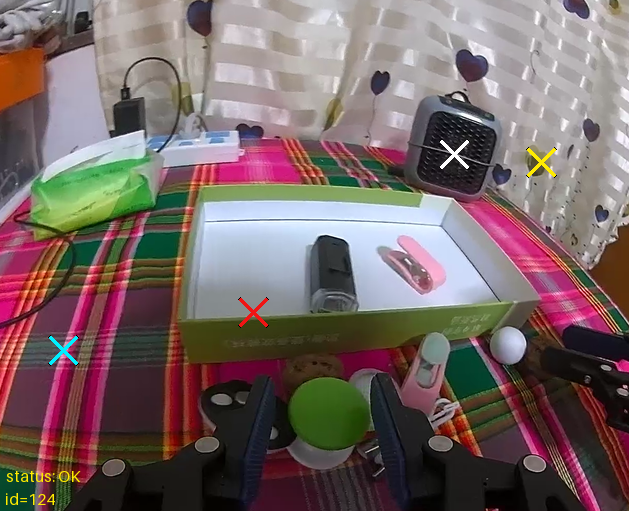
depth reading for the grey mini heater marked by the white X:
365 mm
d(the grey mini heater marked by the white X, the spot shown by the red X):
321 mm
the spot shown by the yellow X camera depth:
590 mm
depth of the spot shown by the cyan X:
147 mm
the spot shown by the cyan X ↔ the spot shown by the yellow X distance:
862 mm
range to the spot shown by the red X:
193 mm
